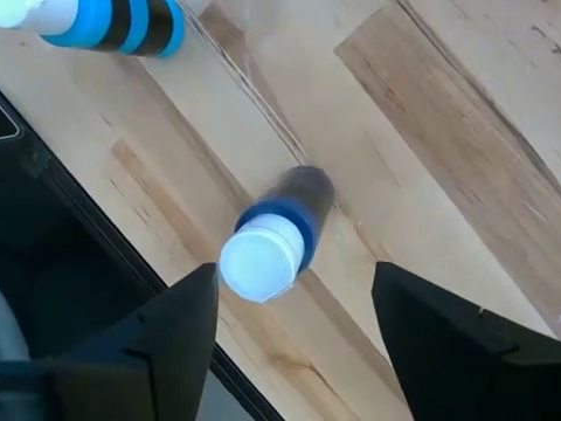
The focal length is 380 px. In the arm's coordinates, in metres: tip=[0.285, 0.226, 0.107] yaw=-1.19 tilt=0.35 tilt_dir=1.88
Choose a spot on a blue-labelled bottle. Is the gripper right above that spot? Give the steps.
Blue-labelled bottle: at (270, 244)
Spot straight below the gripper: (353, 182)
Offset right in the image: about -0.014 m
Offset up in the image: about 0.001 m
Image right, in the arm's axes = (cos(yaw), sin(yaw)) = (cos(-1.19), sin(-1.19)) = (0.372, -0.928)
Image up, in the arm's axes = (-sin(yaw), cos(yaw)) = (0.928, 0.372)
Move = offset right * image right + offset up * image up = -0.014 * (0.372, -0.928) + 0.001 * (0.928, 0.372) = (-0.004, 0.013) m
Target = tip + move = (0.285, 0.226) + (-0.004, 0.013) = (0.281, 0.239) m
Distance to move = sqrt((-0.004)^2 + 0.013^2) = 0.014 m
Lined up (within 0.02 m)? 0.014 < 0.02, so yes
